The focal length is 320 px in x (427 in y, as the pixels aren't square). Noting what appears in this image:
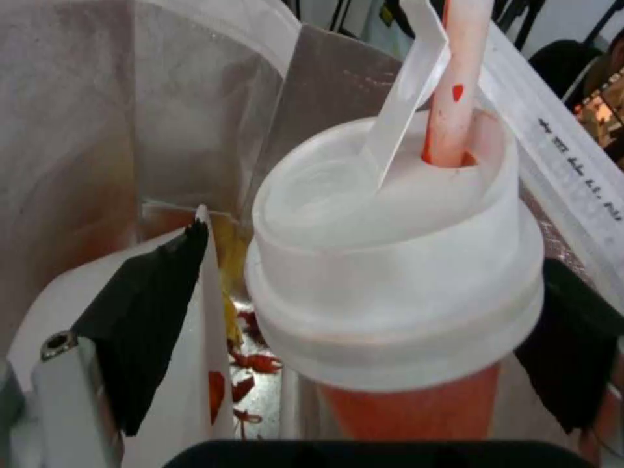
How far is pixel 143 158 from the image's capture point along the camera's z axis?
0.271m

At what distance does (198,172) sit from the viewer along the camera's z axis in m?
0.283

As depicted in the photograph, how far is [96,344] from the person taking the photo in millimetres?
71

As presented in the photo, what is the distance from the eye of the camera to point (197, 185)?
292mm

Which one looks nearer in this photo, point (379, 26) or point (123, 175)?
point (123, 175)

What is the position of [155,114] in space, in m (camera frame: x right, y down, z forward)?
(-0.124, -0.068, 0.247)

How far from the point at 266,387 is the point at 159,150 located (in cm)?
25.2

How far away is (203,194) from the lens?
0.982 feet

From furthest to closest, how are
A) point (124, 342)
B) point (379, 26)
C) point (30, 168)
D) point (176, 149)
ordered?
point (379, 26) → point (176, 149) → point (30, 168) → point (124, 342)

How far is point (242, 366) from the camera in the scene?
0.399 m

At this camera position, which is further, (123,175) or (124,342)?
(123,175)

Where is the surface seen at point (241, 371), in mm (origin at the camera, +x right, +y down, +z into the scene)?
(-90, 133, 396)

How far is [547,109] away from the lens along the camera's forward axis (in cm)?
17.9

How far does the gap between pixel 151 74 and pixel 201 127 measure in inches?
1.75

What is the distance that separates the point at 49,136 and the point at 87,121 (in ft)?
0.079

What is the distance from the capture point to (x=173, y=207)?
12.00 inches

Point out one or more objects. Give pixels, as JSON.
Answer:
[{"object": "red cup", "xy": [416, 396]}]

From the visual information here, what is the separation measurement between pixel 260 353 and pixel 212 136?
0.236 metres
